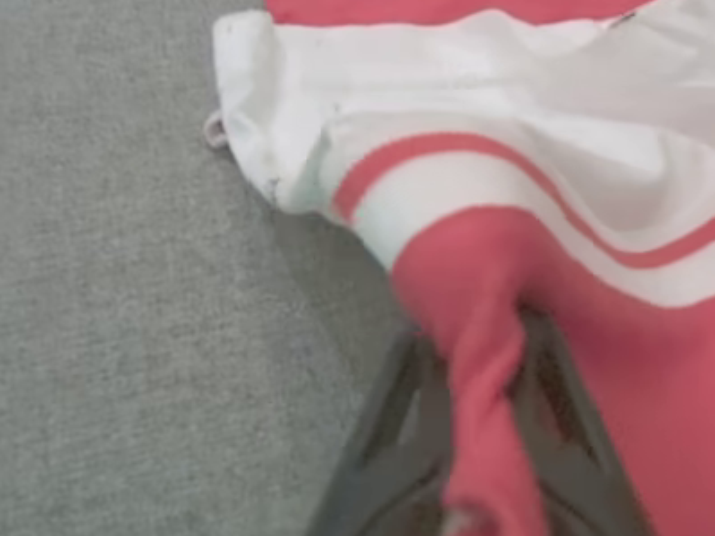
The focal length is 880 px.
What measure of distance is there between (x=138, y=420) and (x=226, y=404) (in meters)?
0.015

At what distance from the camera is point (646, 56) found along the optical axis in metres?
0.193

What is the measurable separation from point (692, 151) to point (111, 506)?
126mm

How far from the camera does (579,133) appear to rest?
171mm

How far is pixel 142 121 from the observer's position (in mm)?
205

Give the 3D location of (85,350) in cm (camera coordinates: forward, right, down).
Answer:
(16.7, -4.9, 1.5)

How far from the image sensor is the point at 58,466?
0.153 meters

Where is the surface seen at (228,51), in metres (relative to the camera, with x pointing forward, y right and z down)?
(0.190, -0.027, -0.046)

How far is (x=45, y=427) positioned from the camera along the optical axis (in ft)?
0.516

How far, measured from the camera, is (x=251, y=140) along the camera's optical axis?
175mm

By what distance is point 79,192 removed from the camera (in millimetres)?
191

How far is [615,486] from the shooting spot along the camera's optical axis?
0.074 metres

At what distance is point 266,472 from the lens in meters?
0.150

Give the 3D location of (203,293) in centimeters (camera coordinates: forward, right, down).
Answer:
(17.3, -2.9, 0.5)
